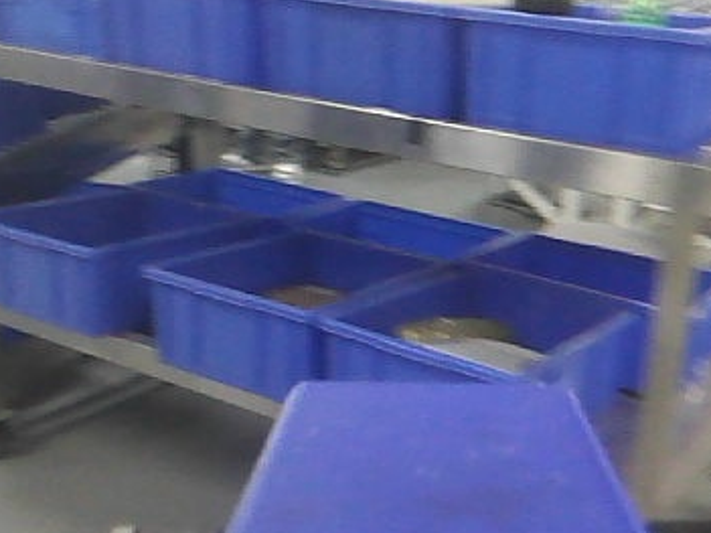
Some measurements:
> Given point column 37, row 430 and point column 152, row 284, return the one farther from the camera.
Point column 37, row 430.
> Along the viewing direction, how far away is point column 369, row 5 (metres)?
1.47 meters.
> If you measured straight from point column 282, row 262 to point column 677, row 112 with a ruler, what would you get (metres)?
0.99 meters.
